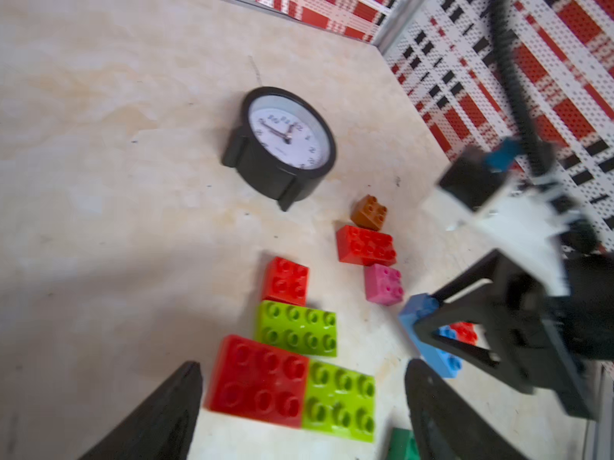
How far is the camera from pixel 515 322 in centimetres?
15.5

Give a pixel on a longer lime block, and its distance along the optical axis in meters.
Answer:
(297, 328), 0.193 meters

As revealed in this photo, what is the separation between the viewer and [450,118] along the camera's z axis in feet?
1.854

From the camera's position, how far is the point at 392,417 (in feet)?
0.737

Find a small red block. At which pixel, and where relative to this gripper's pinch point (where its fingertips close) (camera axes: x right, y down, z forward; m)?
(287, 280), offset (-0.013, -0.012, 0.108)

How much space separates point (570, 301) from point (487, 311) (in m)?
0.040

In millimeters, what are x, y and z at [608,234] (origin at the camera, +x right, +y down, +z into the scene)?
(495, 7, 435)

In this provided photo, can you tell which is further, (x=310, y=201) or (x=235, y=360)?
(x=310, y=201)

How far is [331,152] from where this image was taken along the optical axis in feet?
0.870

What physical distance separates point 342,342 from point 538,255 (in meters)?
0.150

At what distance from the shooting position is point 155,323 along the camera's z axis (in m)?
0.166

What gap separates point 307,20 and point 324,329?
539 mm

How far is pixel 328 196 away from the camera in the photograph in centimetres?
29.7

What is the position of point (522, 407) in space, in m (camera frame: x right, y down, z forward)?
(0.257, 0.199, 0.316)

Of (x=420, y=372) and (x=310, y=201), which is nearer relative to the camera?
(x=420, y=372)

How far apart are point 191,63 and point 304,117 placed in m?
0.133

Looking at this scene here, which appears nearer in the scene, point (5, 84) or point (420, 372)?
point (420, 372)

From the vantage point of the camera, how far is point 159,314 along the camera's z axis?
0.553ft

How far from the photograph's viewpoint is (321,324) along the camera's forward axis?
0.668 feet
